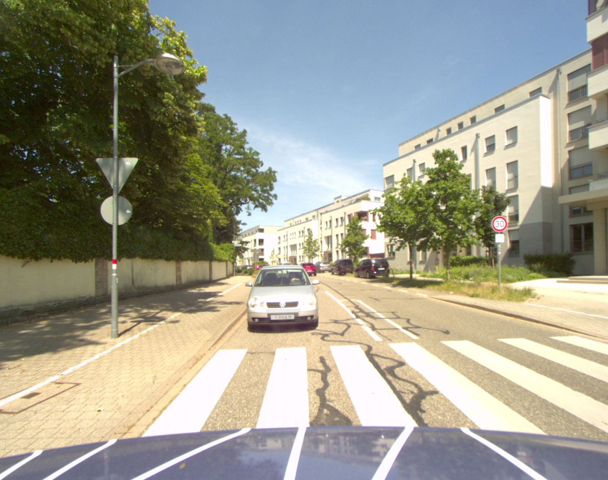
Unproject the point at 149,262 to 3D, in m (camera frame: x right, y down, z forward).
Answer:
(-6.64, 1.01, 13.57)

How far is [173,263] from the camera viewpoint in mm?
15719

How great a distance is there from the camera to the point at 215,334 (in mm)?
6874

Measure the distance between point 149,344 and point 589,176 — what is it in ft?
99.5

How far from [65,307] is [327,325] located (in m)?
7.54

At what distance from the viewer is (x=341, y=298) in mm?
13501

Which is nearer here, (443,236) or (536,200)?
(443,236)

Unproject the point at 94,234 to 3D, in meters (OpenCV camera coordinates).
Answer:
(-6.52, -0.14, 9.86)

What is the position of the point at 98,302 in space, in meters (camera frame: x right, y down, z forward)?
(-6.69, 2.06, 10.10)

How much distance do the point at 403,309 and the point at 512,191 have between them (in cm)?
2313

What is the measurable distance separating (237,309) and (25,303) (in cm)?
552

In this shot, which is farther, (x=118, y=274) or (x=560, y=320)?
(x=118, y=274)

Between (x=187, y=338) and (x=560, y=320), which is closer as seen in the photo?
(x=187, y=338)

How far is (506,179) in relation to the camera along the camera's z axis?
1089 inches

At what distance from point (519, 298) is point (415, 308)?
3.48 m

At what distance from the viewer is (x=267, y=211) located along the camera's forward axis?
34.2 m

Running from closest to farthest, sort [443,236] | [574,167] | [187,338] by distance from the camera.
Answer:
1. [187,338]
2. [443,236]
3. [574,167]

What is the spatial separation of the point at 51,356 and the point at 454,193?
15.6 m

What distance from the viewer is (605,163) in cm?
1754

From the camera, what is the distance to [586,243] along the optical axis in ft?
77.3

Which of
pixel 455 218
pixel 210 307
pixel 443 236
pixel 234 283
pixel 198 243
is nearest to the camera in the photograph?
pixel 210 307

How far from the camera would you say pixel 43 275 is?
842cm

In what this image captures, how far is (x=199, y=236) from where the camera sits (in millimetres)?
22882
